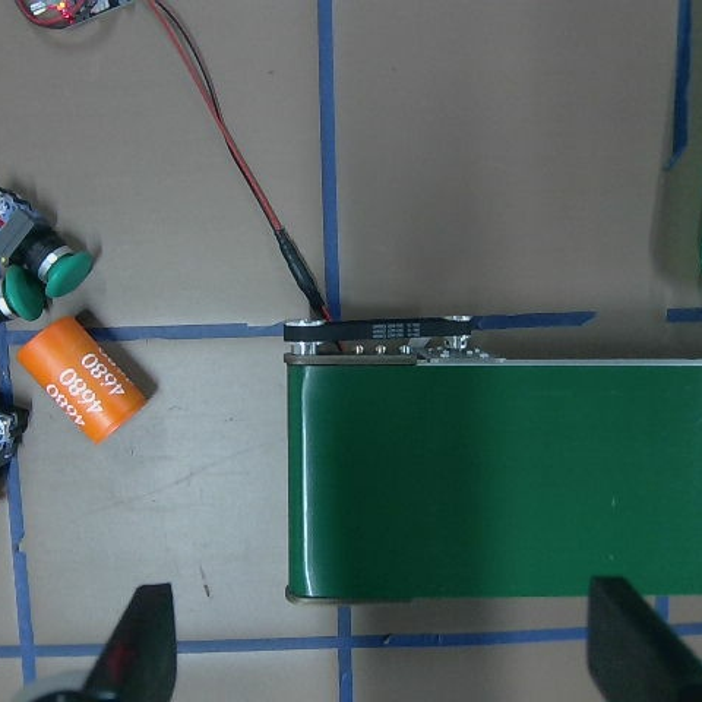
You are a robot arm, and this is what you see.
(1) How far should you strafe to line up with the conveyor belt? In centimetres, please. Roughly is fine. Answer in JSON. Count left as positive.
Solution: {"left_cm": -12}
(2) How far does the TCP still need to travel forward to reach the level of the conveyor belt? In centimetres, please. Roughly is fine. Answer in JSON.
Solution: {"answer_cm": 26}
